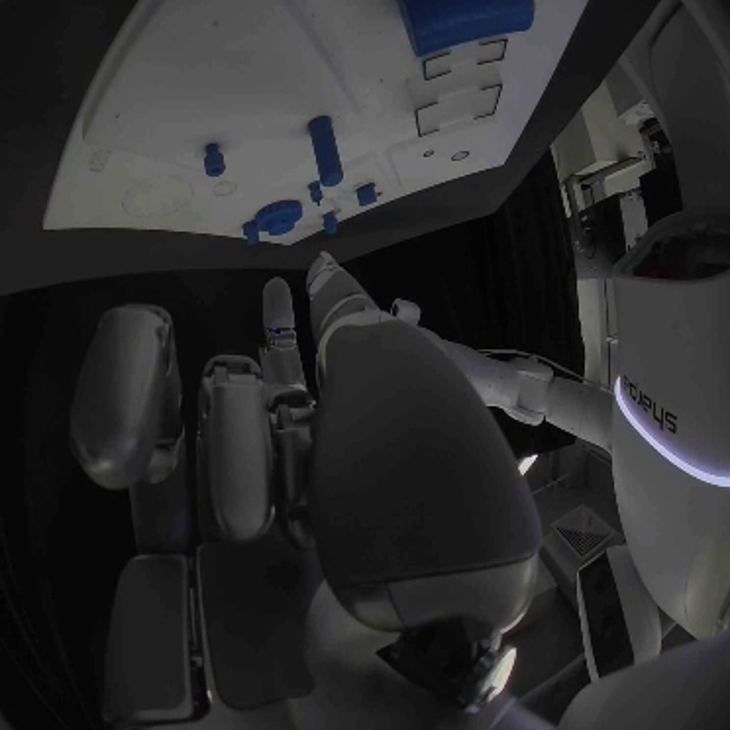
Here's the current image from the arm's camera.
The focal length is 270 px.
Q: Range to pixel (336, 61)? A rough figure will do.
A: Approx. 117 mm.
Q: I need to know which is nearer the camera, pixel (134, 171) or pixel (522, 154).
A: Pixel (134, 171).
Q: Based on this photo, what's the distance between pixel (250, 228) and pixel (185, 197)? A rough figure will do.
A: Approx. 115 mm.
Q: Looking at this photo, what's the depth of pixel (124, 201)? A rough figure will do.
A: Approx. 141 mm.
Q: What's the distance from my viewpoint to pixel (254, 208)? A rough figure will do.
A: Approx. 271 mm.
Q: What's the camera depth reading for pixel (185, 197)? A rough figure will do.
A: Approx. 184 mm.
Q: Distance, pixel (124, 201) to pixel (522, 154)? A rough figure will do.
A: Approx. 480 mm.
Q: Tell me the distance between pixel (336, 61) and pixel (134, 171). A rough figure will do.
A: Approx. 152 mm.
